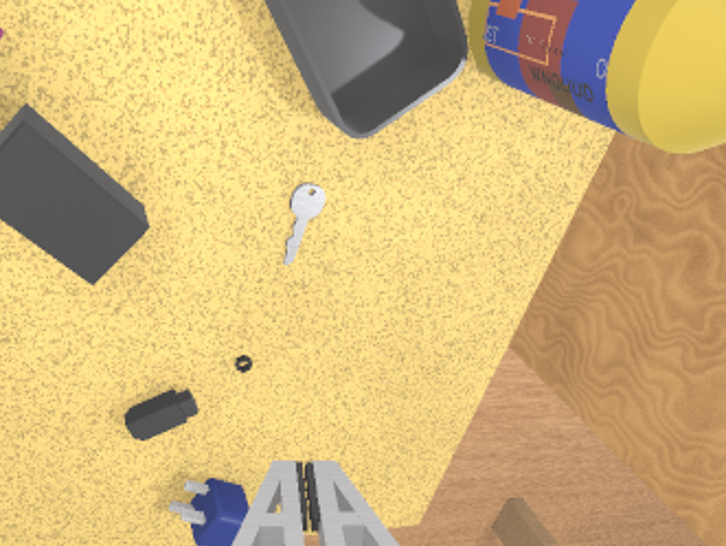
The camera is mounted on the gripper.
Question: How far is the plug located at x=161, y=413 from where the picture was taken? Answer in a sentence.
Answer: From the viewpoint of this photo, the plug located at x=161, y=413 is 13.7 in away.

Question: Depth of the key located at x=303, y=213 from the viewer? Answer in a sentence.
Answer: Looking through the camera, the key located at x=303, y=213 is about 13.5 in away.

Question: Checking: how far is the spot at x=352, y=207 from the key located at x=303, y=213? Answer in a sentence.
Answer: As the crow flies, the spot at x=352, y=207 to the key located at x=303, y=213 is 1.2 in.

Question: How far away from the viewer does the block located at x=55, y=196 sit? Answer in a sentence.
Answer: From the lens, the block located at x=55, y=196 is about 10.1 in away.

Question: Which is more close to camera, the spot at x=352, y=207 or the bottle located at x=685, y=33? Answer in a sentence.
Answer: Comparing the spot at x=352, y=207 with the bottle located at x=685, y=33, the nearer to the camera is the bottle located at x=685, y=33.

